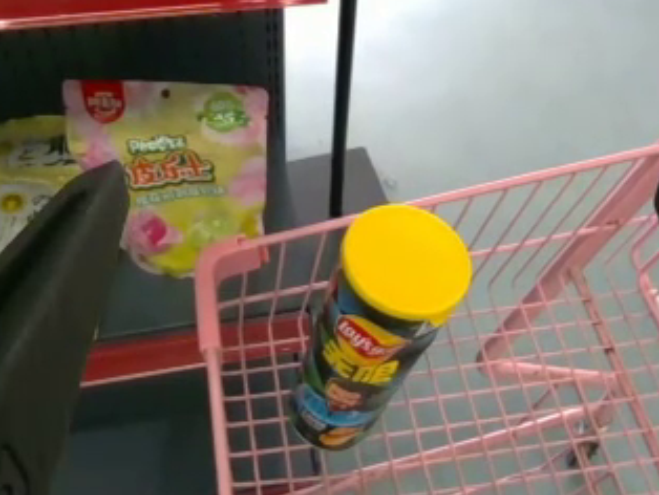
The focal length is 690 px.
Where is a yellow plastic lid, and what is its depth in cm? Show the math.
Location: (406, 252)
Opposite edges: (346, 233), (464, 292)
Apparent size = √((464 − 346)² + (292 − 233)²) = 132 px
Physical size ≈ 6.6 cm
Distance from the camera = focal length × physical size / apparent size = 690 × 6.6 / 132 = 34.5 cm
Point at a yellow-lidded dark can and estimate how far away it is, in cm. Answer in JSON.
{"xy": [383, 311], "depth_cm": 33.9}
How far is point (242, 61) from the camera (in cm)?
68.9
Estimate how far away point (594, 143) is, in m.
1.521
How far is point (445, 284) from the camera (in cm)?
34.2
